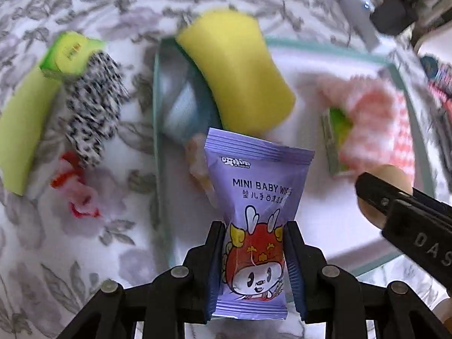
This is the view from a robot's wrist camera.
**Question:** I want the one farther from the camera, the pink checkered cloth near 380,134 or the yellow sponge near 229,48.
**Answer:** pink checkered cloth

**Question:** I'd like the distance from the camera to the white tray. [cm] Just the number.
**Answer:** 20.8

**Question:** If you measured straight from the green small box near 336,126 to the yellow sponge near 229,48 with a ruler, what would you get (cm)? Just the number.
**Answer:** 12.0

